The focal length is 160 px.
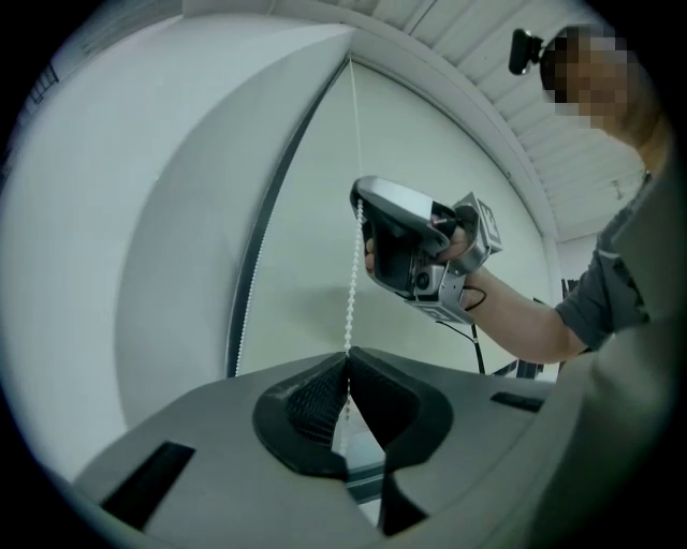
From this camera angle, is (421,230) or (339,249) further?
(339,249)

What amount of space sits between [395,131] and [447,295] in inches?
23.76

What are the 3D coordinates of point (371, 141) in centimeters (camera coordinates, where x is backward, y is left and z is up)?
(-39.5, -8.4, 39.1)

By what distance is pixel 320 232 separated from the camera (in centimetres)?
30.7

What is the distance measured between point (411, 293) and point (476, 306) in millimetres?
100

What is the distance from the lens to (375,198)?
0.477ft

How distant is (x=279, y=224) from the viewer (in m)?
0.284

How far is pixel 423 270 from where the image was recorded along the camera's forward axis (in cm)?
16.8

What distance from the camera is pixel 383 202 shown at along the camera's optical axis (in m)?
0.145

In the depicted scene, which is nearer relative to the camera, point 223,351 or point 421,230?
point 421,230

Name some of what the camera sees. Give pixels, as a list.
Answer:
- bead chain (351, 290)

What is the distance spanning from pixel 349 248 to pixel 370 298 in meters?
0.111

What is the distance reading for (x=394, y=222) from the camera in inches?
6.50

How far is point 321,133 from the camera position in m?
0.343

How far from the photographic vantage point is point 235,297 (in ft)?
0.804

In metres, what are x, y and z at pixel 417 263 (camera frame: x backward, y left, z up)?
(-0.186, -0.089, 0.012)

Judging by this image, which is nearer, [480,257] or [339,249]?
[480,257]

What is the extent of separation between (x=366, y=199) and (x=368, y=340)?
26.1 cm
